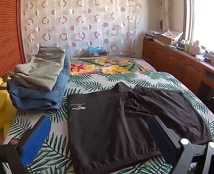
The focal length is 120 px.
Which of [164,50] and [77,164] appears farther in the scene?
[164,50]

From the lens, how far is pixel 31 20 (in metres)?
1.488

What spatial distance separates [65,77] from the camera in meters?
0.338

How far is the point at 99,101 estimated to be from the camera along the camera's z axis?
34.5 cm

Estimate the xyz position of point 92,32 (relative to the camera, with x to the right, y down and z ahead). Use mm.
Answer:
(-258, -977, 1928)

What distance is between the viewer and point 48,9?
1494 millimetres

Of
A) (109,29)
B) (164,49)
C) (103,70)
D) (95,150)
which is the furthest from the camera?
(109,29)

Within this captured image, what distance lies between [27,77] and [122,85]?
0.308 metres

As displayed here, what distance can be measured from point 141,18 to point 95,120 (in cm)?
225.0

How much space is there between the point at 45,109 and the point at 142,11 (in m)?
2.330

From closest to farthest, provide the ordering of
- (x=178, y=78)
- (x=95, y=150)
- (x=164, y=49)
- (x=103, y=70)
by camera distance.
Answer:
(x=95, y=150), (x=103, y=70), (x=178, y=78), (x=164, y=49)

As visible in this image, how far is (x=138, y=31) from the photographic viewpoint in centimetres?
203.7

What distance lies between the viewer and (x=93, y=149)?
0.214 meters

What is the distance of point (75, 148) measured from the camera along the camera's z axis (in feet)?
0.689

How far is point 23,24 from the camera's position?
146.3cm

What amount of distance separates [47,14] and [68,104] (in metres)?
1.998

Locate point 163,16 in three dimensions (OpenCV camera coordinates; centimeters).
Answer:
(110.4, -132.0, 172.4)

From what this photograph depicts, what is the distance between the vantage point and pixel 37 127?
0.079 meters

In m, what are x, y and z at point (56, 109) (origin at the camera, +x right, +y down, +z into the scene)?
(-0.137, 0.061, 0.296)

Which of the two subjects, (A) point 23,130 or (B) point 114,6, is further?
(B) point 114,6

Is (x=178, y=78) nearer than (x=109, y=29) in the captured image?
Yes

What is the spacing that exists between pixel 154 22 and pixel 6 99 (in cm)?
254.8

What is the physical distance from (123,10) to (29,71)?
2089mm
